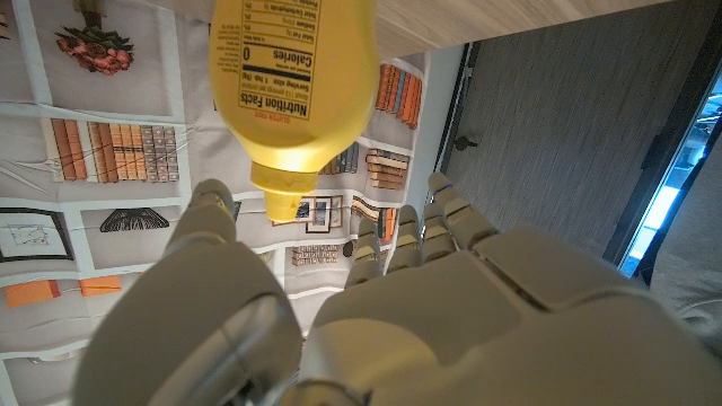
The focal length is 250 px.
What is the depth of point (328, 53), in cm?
11.6
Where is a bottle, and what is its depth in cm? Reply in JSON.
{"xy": [296, 81], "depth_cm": 11.8}
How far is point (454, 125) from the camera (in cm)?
171.9
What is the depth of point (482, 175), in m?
1.56
